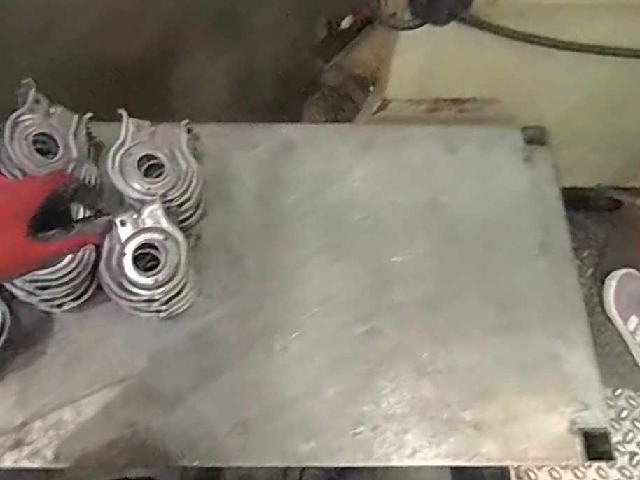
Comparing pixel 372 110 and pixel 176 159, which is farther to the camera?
pixel 372 110

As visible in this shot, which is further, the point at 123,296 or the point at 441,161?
the point at 441,161

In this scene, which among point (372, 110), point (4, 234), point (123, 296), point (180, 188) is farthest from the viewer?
point (372, 110)

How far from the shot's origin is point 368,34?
135.1 cm

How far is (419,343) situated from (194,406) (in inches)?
12.10

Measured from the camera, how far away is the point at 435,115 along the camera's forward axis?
2.767 ft

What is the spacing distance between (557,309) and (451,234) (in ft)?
0.572

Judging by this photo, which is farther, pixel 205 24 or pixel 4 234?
pixel 205 24

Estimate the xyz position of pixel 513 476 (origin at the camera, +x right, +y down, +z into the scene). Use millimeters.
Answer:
(405, 494, 1000)

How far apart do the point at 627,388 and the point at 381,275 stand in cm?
76.7

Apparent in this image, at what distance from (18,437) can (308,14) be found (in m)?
1.575

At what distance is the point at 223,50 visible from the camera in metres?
1.832

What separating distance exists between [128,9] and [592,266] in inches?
73.22

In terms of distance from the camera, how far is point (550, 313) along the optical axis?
0.654 m

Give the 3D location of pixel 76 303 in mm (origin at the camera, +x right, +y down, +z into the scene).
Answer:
(-327, 85, 643)

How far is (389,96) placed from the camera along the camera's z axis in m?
0.805

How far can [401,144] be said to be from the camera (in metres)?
0.753

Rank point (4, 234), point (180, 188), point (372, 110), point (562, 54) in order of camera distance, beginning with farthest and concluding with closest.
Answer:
point (372, 110) > point (562, 54) > point (180, 188) > point (4, 234)

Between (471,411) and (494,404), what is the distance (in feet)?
0.105

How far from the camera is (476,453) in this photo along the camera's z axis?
0.600 m

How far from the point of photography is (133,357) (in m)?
0.635

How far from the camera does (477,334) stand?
2.135 ft

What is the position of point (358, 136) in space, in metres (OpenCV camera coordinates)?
(0.062, -0.164, 0.761)
